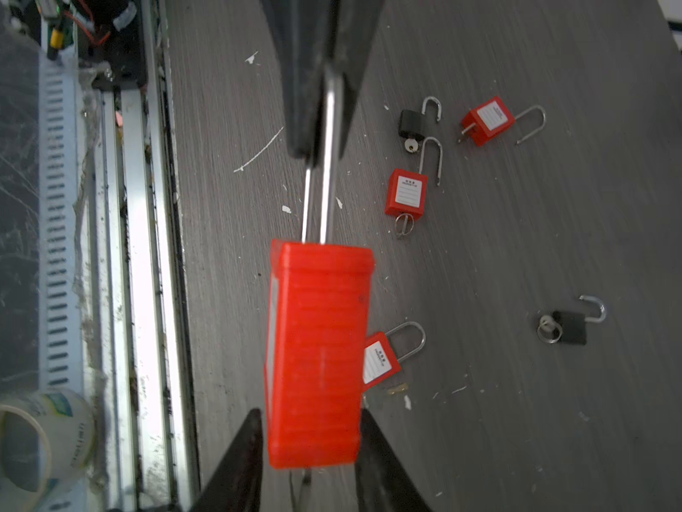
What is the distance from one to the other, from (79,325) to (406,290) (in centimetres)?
33.6

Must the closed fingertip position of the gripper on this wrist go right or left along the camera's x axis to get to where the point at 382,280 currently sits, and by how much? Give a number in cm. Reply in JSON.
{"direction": "right", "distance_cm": 5.5}

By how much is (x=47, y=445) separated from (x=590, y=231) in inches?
22.73

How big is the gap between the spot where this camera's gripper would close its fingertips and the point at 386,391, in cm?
22.8

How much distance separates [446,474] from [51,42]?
1.920 feet

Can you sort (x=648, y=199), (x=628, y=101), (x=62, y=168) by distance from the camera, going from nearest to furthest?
(x=62, y=168), (x=648, y=199), (x=628, y=101)

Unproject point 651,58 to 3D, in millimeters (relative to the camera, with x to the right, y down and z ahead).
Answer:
(429, -258, 455)

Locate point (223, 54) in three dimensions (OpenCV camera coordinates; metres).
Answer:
(-0.149, -0.236, 0.348)

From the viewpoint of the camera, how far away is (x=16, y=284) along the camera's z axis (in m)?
0.252

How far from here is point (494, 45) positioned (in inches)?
16.44

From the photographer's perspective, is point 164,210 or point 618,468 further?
point 618,468

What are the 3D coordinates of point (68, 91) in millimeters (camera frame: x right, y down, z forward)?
(-314, -177, 299)

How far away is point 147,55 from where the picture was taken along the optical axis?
1.068 ft

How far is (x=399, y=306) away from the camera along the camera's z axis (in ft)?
1.054

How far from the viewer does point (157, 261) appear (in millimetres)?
290

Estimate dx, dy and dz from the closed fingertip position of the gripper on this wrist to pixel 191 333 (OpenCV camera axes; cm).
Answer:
(-14.2, 2.3, 18.5)

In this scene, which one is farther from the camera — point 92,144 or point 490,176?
point 490,176

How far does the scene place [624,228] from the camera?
390 mm

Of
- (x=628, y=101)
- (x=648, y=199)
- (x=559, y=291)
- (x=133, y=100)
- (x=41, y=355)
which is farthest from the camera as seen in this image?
(x=628, y=101)

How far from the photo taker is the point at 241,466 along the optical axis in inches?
2.61

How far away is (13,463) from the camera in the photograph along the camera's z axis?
0.222 meters

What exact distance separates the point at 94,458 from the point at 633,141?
2.301ft

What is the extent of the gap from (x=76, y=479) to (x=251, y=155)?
1.097 feet

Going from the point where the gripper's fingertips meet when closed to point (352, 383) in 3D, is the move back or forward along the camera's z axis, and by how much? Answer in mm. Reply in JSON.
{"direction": "back", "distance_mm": 32}

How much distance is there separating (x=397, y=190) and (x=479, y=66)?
0.224 m

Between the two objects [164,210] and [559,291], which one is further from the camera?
[559,291]

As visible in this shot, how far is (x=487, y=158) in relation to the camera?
14.93 inches
